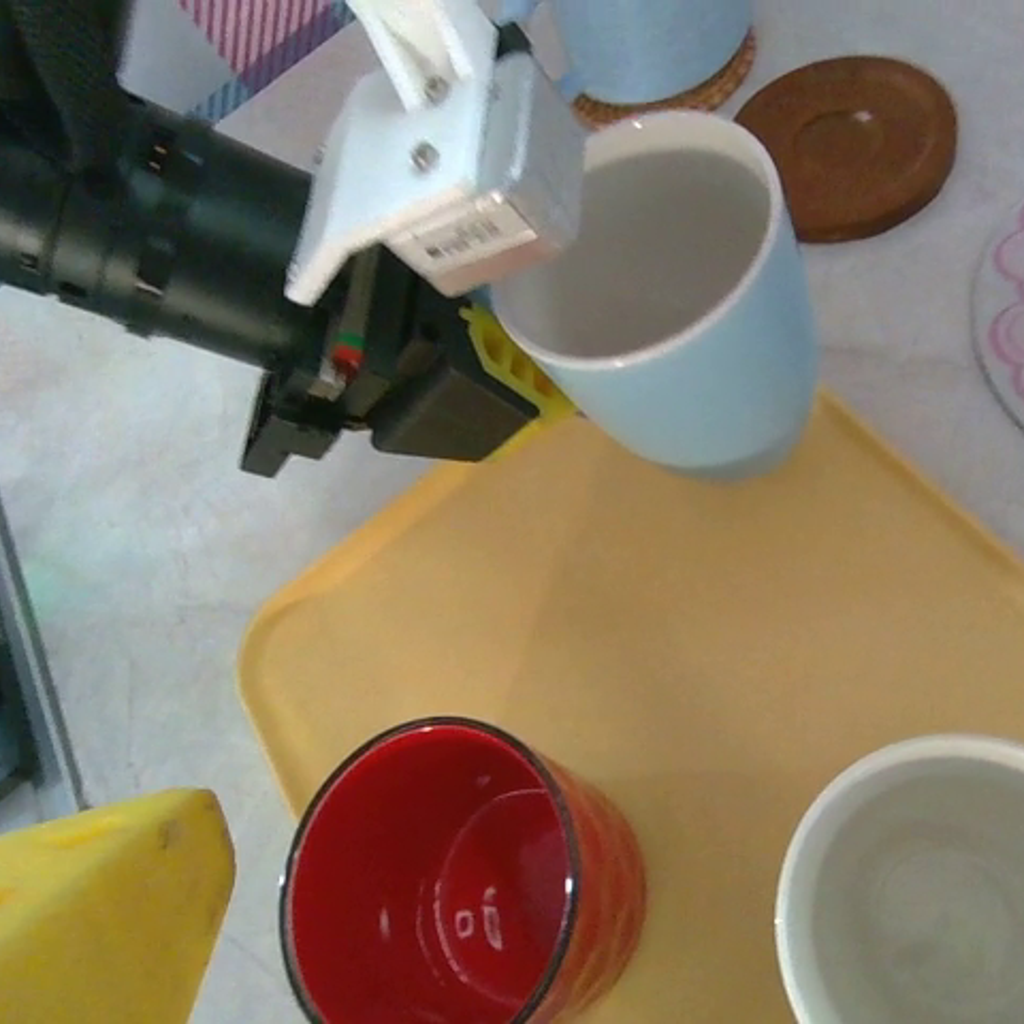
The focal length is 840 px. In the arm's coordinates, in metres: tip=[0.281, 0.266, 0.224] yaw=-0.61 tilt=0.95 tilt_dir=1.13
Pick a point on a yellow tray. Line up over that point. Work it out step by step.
Yellow tray: pixel (707, 645)
Going straight down, the gripper lands at: (792, 902)
Error right in the image ≈ -0.024 m
Error up in the image ≈ 0.090 m
Image right, in the arm's axes = (cos(yaw), sin(yaw)) = (cos(-0.61), sin(-0.61)) = (0.820, -0.573)
Image up, in the arm's axes = (-sin(yaw), cos(yaw)) = (0.573, 0.820)
Move = error right × image right + error up × image up = -0.024 × (0.820, -0.573) + 0.090 × (0.573, 0.820) = (0.032, 0.088) m
New position = tip + move = (0.281, 0.266) + (0.032, 0.088) = (0.313, 0.354) m
Length of the move = √(0.032² + 0.088²) = 0.094 m
Lined up before moving (within 0.02 m)? 0.094 ≥ 0.02, so no
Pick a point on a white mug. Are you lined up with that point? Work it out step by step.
White mug: pixel (916, 905)
Going straight down, the gripper lands at: (792, 902)
Error right in the image ≈ 0.039 m
Error up in the image ≈ -0.002 m
Image right, in the arm's axes = (cos(yaw), sin(yaw)) = (cos(-0.61), sin(-0.61)) = (0.820, -0.573)
Image up, in the arm's axes = (-sin(yaw), cos(yaw)) = (0.573, 0.820)
Move = error right × image right + error up × image up = 0.039 × (0.820, -0.573) + (-0.002) × (0.573, 0.820) = (0.031, -0.024) m
New position = tip + move = (0.281, 0.266) + (0.031, -0.024) = (0.312, 0.242) m
Length of the move = √(0.031² + (-0.024)²) = 0.039 m
Lined up (within 0.02 m)? 0.039 ≥ 0.02, so no
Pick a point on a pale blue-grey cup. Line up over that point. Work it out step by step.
Pale blue-grey cup: pixel (702, 400)
Going straight down, the gripper lands at: (792, 902)
Error right in the image ≈ -0.002 m
Error up in the image ≈ 0.120 m
Image right, in the arm's axes = (cos(yaw), sin(yaw)) = (cos(-0.61), sin(-0.61)) = (0.820, -0.573)
Image up, in the arm's axes = (-sin(yaw), cos(yaw)) = (0.573, 0.820)
Move = error right × image right + error up × image up = -0.002 × (0.820, -0.573) + 0.120 × (0.573, 0.820) = (0.067, 0.100) m
New position = tip + move = (0.281, 0.266) + (0.067, 0.100) = (0.348, 0.366) m
Length of the move = √(0.067² + 0.100²) = 0.120 m
Lined up before moving (within 0.02 m)? 0.120 ≥ 0.02, so no
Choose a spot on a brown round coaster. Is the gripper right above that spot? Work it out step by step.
Brown round coaster: pixel (858, 129)
Going straight down, the gripper lands at: (792, 902)
Error right in the image ≈ 0.065 m
Error up in the image ≈ 0.332 m
Image right, in the arm's axes = (cos(yaw), sin(yaw)) = (cos(-0.61), sin(-0.61)) = (0.820, -0.573)
Image up, in the arm's axes = (-sin(yaw), cos(yaw)) = (0.573, 0.820)
Move = error right × image right + error up × image up = 0.065 × (0.820, -0.573) + 0.332 × (0.573, 0.820) = (0.244, 0.235) m
New position = tip + move = (0.281, 0.266) + (0.244, 0.235) = (0.525, 0.501) m
Length of the move = √(0.244² + 0.235²) = 0.339 m
Lined up (within 0.02 m)? 0.339 ≥ 0.02, so no
